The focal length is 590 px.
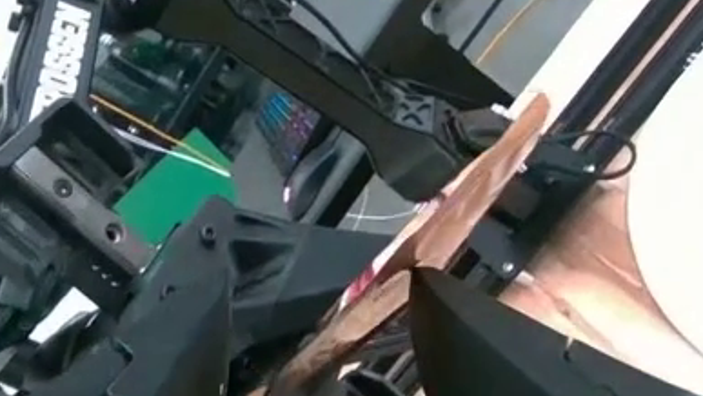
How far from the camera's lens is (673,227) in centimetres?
45.5

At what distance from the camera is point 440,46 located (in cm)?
87.2

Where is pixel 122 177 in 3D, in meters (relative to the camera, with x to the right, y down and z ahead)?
(-0.081, -0.007, 0.199)

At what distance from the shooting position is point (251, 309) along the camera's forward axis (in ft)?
0.52

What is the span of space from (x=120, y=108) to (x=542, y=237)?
3.19m

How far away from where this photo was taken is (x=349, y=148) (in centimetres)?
86.9

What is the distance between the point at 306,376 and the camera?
17.0cm

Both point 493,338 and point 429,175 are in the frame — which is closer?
point 493,338

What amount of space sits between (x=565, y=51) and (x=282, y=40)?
1.206 ft

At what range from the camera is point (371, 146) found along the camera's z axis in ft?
1.60

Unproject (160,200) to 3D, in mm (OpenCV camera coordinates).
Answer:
(-1022, 15, 3051)

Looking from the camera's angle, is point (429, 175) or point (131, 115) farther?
point (131, 115)

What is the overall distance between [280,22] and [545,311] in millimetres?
319

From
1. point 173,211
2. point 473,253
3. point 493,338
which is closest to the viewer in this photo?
point 493,338

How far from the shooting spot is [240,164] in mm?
1374

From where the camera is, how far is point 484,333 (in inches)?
3.14

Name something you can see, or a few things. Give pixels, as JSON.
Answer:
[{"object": "brownish tea sachet", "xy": [464, 207]}]

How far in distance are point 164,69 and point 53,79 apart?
10.614 feet
